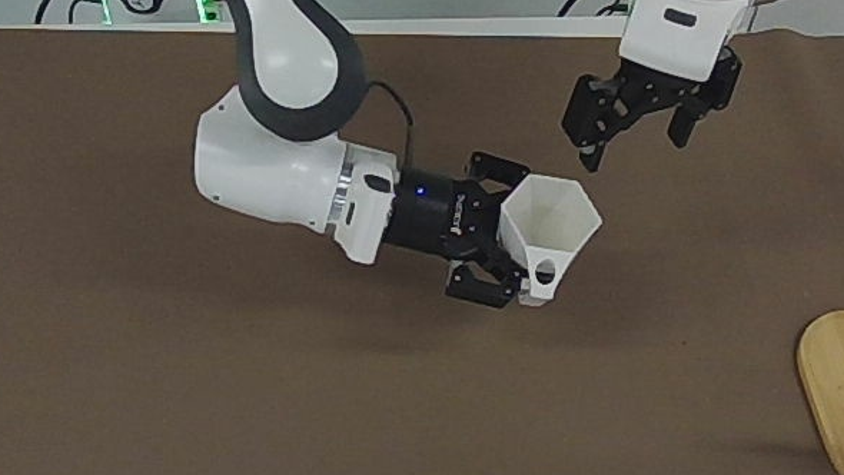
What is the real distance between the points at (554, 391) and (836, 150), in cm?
50.7
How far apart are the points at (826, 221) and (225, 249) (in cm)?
72.1
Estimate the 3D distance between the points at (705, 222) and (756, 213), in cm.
6.5
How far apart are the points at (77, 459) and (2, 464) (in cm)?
7.5
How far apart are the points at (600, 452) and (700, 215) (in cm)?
33.5
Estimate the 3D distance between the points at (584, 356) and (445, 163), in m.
0.305
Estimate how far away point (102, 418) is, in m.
0.904
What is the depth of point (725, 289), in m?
1.007
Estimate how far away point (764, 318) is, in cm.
98.3
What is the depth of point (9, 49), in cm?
120.9
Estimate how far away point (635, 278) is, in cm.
101.6
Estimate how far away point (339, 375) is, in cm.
93.9
